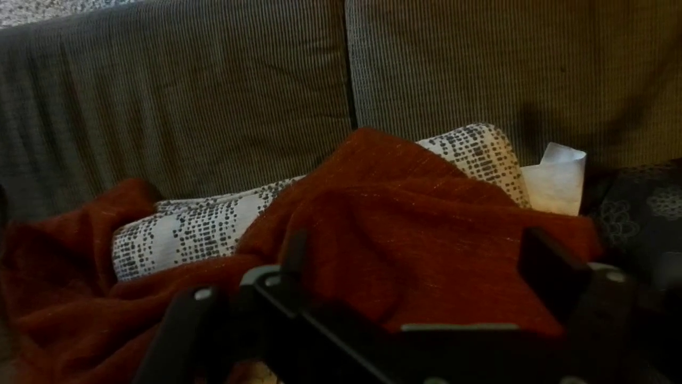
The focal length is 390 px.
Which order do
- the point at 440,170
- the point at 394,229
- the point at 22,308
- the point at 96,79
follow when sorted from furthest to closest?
1. the point at 96,79
2. the point at 22,308
3. the point at 440,170
4. the point at 394,229

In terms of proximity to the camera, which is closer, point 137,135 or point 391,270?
point 391,270

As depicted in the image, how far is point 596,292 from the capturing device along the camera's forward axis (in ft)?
0.35

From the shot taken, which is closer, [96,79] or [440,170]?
[440,170]

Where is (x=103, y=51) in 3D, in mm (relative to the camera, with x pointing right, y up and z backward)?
(-383, 228, -623)

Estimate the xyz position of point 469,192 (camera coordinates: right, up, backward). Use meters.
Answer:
(0.139, 0.002, -0.434)

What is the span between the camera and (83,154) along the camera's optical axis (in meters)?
0.66

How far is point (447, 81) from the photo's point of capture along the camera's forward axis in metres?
0.58

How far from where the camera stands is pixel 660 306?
111 mm

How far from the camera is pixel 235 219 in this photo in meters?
0.50

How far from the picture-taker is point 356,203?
41.4 centimetres

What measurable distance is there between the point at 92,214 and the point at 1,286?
0.16 metres

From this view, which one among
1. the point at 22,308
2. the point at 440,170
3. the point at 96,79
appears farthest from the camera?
the point at 96,79

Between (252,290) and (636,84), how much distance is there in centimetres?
66.6

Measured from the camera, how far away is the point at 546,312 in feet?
1.44

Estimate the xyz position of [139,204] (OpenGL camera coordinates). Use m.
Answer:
(-0.313, -0.015, -0.600)

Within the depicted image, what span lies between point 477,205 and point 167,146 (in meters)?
0.50

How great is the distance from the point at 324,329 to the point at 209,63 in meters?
0.61

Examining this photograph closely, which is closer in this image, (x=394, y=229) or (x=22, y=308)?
(x=394, y=229)

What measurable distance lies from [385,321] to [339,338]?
37.0 centimetres

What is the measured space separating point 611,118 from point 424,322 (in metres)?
0.43

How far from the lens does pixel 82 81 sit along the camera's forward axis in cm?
63.2

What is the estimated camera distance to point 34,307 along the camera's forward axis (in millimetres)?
552
